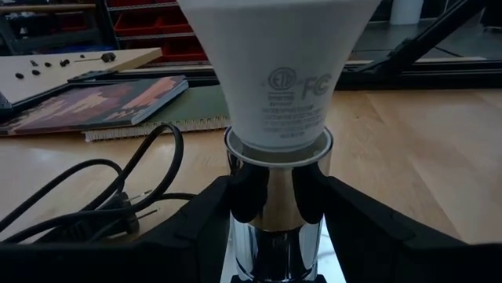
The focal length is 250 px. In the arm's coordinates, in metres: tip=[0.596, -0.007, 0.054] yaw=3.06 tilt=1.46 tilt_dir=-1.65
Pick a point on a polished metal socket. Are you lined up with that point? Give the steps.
Polished metal socket: at (274, 228)
Where the gripper would land if it went straight down: (277, 271)
Error right in the image ≈ -0.002 m
Error up in the image ≈ -0.020 m (measured parallel to the ground, though from here the point appears above the landing spot)
Image right, in the arm's axes = (cos(yaw), sin(yaw)) = (cos(3.06), sin(3.06)) = (-0.997, 0.082)
Image up, in the arm's axes = (-sin(yaw), cos(yaw)) = (-0.082, -0.997)
Move = error right × image right + error up × image up = -0.002 × (-0.997, 0.082) + (-0.020) × (-0.082, -0.997) = (0.004, 0.020) m
New position = tip + move = (0.596, -0.007) + (0.004, 0.020) = (0.600, 0.013) m
Length of the move = √(0.004² + 0.020²) = 0.02040 m
Lined up (within 0.02 m)? 0.02040 ≥ 0.02, so no
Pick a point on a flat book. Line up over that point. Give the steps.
Flat book: at (93, 102)
Where the gripper would land if it went straight down: (277, 271)
Error right in the image ≈ -0.221 m
Error up in the image ≈ 0.230 m
Image right, in the arm's axes = (cos(yaw), sin(yaw)) = (cos(3.06), sin(3.06)) = (-0.997, 0.082)
Image up, in the arm's axes = (-sin(yaw), cos(yaw)) = (-0.082, -0.997)
Move = error right × image right + error up × image up = -0.221 × (-0.997, 0.082) + 0.230 × (-0.082, -0.997) = (0.201, -0.247) m
New position = tip + move = (0.596, -0.007) + (0.201, -0.247) = (0.797, -0.254) m
Length of the move = √(0.201² + (-0.247)²) = 0.318 m
Lined up before the move (within 0.02 m)? 0.318 ≥ 0.02, so no
